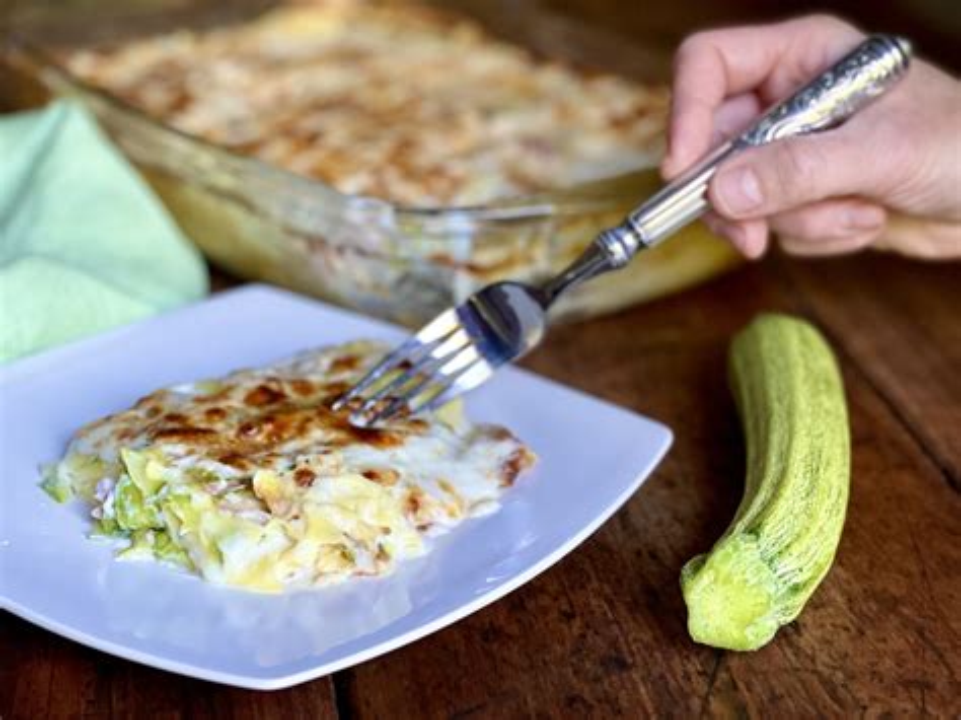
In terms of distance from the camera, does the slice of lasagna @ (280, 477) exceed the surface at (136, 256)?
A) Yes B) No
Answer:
B)
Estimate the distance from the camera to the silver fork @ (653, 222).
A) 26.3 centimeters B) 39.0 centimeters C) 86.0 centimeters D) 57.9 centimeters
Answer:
D)
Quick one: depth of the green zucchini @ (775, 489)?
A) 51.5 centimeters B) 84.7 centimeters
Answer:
A)
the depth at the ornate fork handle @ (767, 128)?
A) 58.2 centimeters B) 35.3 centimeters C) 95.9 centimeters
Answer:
A)
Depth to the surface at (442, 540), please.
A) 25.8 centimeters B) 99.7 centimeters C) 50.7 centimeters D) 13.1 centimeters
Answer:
C)
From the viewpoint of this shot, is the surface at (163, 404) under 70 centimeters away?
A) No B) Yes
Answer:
B)
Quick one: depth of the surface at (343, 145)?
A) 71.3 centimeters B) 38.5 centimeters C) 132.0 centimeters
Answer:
A)
